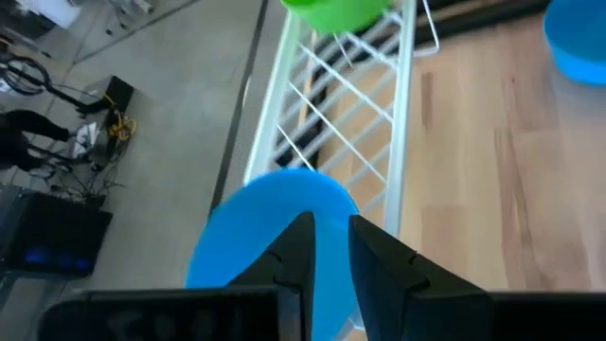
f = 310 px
Question: Will moving the gripper forward by 8 centimetres overshoot the green bowl located at [333, 15] at the fingertips?
Answer: no

Question: Which horizontal side of the sky-blue round plastic mini bowl located at [251, 218] does the robot's hand occupy in the photo?
Answer: right

Question: Going by the picture alone, is the sky-blue round plastic mini bowl located at [251, 218] up or down from the green bowl located at [333, 15]? One word.
Answer: down

